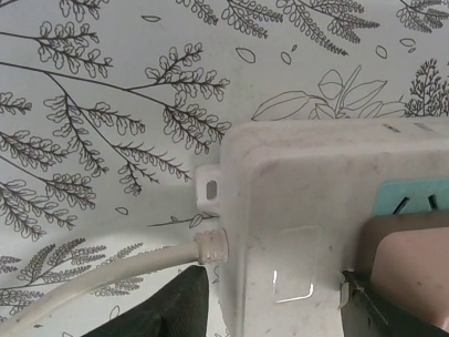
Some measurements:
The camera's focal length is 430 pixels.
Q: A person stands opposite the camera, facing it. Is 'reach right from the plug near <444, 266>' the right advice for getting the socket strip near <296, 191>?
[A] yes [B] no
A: A
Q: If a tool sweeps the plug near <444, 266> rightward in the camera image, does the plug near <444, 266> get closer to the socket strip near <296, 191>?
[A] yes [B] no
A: B
